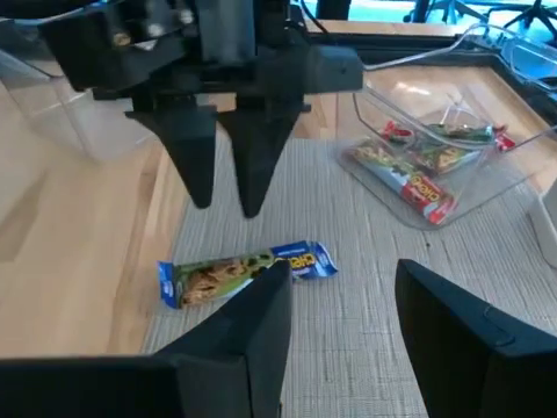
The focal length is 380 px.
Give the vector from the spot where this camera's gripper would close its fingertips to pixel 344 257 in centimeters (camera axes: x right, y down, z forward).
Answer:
(3.7, 2.2, 20.9)

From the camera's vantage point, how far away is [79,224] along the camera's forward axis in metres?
0.337

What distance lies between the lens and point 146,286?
0.969ft

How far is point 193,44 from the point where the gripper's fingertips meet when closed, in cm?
14.0

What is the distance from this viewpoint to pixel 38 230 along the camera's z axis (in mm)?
332

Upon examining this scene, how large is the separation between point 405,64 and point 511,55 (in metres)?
0.177

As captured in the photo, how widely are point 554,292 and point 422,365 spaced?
0.294m

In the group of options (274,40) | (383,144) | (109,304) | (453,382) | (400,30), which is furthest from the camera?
(400,30)

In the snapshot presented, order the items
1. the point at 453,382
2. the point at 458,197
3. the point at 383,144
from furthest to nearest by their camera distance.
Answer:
the point at 383,144
the point at 458,197
the point at 453,382

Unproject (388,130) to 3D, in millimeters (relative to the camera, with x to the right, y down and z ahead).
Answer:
(132, -94, 446)

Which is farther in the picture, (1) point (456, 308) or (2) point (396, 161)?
(2) point (396, 161)

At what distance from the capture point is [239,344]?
64 millimetres

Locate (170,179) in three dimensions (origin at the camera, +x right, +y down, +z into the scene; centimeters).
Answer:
(-10.6, -2.9, 38.2)

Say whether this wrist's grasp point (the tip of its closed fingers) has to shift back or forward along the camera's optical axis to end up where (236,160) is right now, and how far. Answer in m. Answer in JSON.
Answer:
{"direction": "forward", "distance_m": 0.123}

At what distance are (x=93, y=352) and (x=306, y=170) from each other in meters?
0.246

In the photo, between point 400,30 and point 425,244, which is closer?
point 425,244

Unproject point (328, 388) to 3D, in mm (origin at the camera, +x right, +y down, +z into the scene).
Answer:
(33, 117, 244)

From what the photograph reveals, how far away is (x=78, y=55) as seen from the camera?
0.163 metres

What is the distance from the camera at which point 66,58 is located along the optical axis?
16.5 cm

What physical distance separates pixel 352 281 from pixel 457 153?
201mm

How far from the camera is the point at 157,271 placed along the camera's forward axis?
0.305 metres

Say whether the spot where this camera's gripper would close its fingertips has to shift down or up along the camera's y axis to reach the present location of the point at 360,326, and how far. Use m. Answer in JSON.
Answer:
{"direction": "down", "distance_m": 0.067}

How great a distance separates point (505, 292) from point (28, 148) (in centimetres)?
47.5

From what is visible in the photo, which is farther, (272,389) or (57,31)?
(57,31)

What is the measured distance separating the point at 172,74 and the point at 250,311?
6.51 inches

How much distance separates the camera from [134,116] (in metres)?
0.253

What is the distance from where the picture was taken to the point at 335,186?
1.245ft
